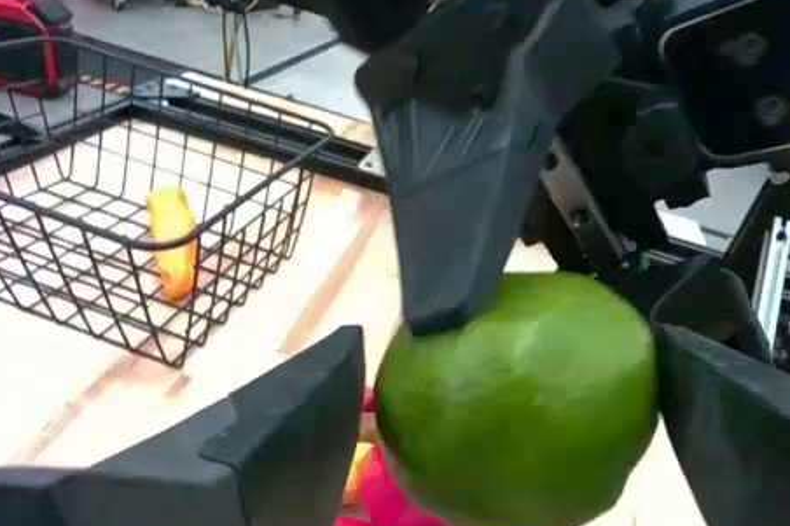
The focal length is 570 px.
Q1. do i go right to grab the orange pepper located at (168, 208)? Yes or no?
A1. No.

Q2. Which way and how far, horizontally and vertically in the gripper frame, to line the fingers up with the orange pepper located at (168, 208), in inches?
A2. Left by 10.1 inches, down by 2.9 inches.

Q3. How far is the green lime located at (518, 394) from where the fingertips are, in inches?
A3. 1.2 inches.

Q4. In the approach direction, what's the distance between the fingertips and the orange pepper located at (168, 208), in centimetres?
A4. 36.0 centimetres.

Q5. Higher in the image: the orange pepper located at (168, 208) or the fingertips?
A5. The orange pepper located at (168, 208).

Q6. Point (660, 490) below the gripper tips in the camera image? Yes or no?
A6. Yes.

